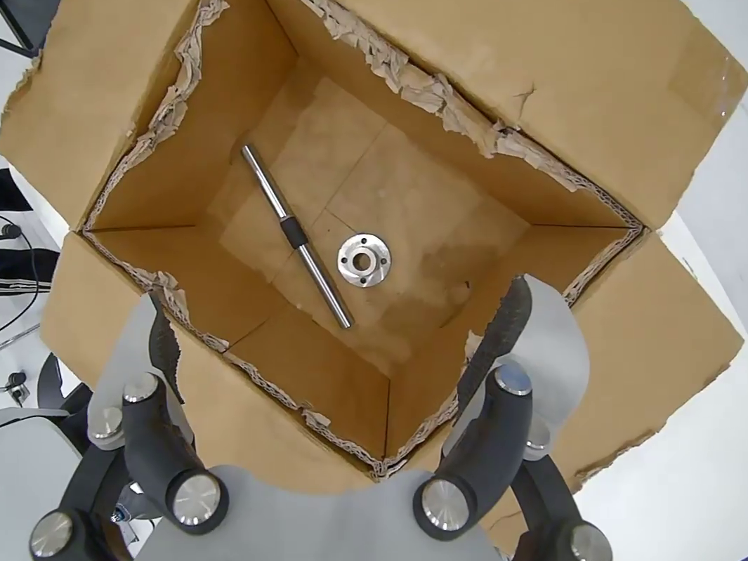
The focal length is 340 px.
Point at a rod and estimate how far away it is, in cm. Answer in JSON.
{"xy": [296, 236], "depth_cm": 36.8}
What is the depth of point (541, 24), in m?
0.17
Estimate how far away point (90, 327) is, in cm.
27.4
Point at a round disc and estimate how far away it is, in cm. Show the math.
Location: (362, 262)
Endpoints: (345, 280), (383, 241)
Size in pixels = √((383 − 345)² + (280 − 241)²) = 54 px
Actual size ≈ 5.8 cm
Depth = focal length × actual size / size in pixels = 340 × 5.8 / 54 = 36.5 cm
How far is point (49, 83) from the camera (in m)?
0.24
